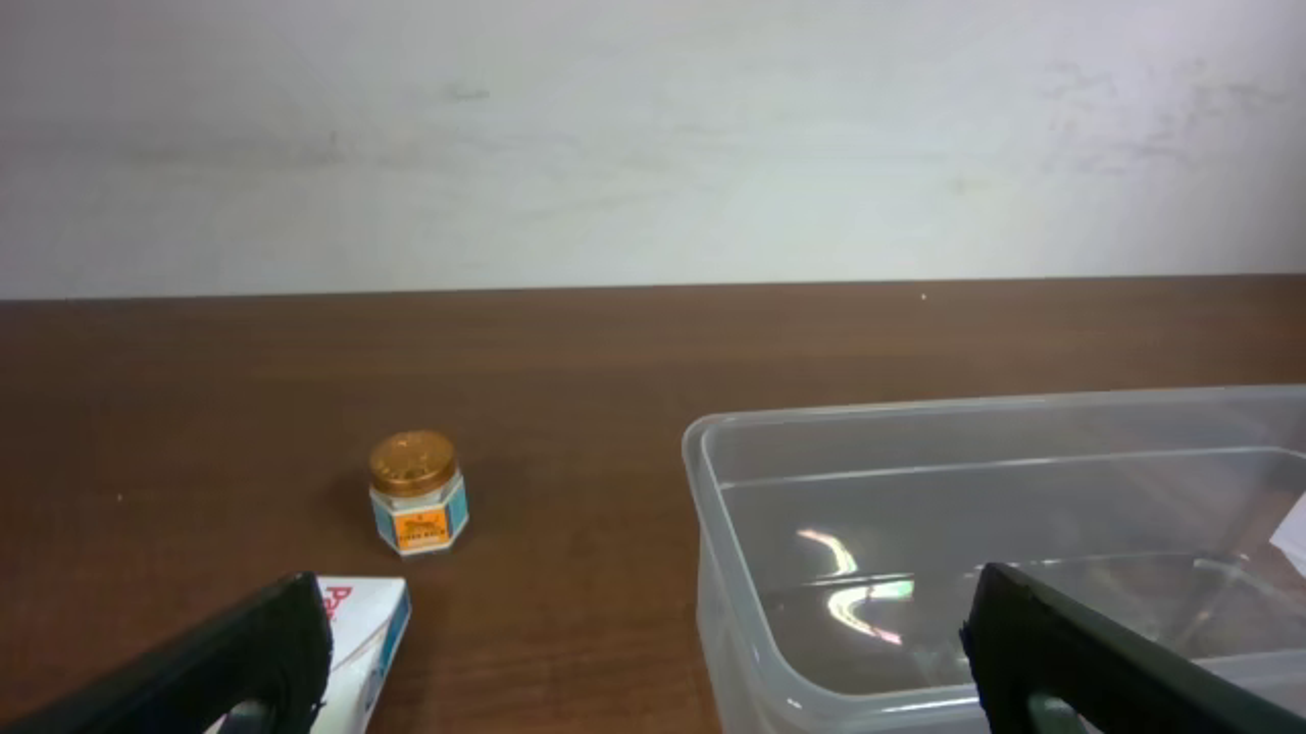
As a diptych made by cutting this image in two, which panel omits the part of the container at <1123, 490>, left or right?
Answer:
left
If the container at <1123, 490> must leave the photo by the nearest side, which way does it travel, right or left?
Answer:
right
